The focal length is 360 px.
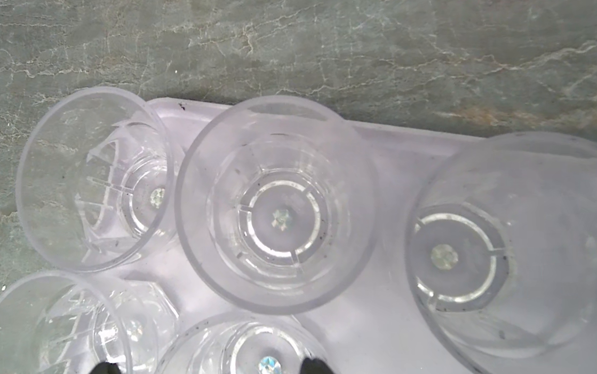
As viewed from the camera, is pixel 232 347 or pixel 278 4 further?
pixel 278 4

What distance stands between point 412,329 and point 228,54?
20.3 centimetres

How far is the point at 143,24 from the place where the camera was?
0.264 m

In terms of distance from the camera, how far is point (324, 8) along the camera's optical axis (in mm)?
262

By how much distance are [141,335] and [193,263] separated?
4.65 inches

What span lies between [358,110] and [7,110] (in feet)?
0.929

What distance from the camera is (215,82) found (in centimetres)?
25.6

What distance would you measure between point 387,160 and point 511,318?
100mm

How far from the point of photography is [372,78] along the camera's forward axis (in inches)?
9.95

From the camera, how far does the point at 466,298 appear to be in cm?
23.1

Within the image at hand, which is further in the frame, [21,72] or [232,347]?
[21,72]

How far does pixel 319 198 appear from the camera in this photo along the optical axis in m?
0.241

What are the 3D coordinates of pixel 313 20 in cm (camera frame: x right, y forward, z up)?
(0.8, 26.0, 11.1)

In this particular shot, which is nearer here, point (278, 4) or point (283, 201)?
point (283, 201)

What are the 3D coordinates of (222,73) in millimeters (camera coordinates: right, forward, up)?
(-57, 256, 78)

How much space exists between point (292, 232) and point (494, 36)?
0.552 ft

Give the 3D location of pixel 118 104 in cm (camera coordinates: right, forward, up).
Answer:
(-9.1, 16.5, 3.9)

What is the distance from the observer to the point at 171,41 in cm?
26.1

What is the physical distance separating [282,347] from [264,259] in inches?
1.94

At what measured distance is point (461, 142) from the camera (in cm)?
24.6

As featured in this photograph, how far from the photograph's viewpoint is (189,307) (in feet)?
0.751
